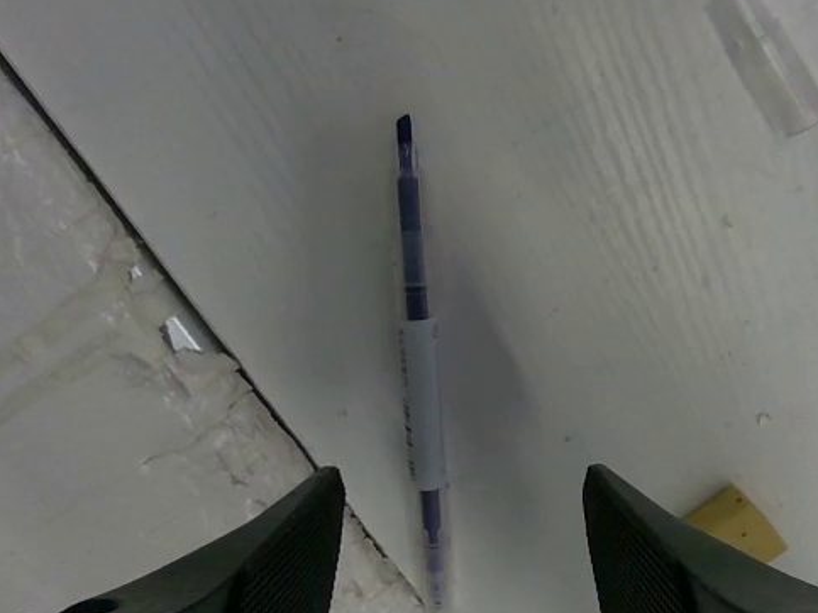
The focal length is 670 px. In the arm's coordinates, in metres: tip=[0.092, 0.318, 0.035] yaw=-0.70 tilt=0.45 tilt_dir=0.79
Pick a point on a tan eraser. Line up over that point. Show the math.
Tan eraser: at (737, 520)
Where the gripper would land: (461, 403)
Error right in the image: about 0.077 m
Error up in the image: about -0.034 m
Image right, in the arm's axes = (cos(yaw), sin(yaw)) = (cos(-0.70), sin(-0.70)) = (0.765, -0.644)
Image up, in the arm's axes = (-sin(yaw), cos(yaw)) = (0.644, 0.765)
Move = error right * image right + error up * image up = 0.077 * (0.765, -0.644) + (-0.034) * (0.644, 0.765) = (0.037, -0.076) m
Target = tip + move = (0.092, 0.318) + (0.037, -0.076) = (0.129, 0.242) m
Length of the move = sqrt(0.037^2 + (-0.076)^2) = 0.085 m
Already lined up (within 0.02 m)? 0.085 >= 0.02, so no
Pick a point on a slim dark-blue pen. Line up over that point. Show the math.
Slim dark-blue pen: at (419, 427)
Where the gripper would land: (461, 403)
Error right in the image: about -0.011 m
Error up in the image: about -0.005 m
Image right, in the arm's axes = (cos(yaw), sin(yaw)) = (cos(-0.70), sin(-0.70)) = (0.765, -0.644)
Image up, in the arm's axes = (-sin(yaw), cos(yaw)) = (0.644, 0.765)
Move = error right * image right + error up * image up = -0.011 * (0.765, -0.644) + (-0.005) * (0.644, 0.765) = (-0.012, 0.003) m
Target = tip + move = (0.092, 0.318) + (-0.012, 0.003) = (0.080, 0.321) m
Length of the move = sqrt((-0.012)^2 + 0.003^2) = 0.012 m
Already lined up (within 0.02 m)? 0.012 < 0.02, so yes
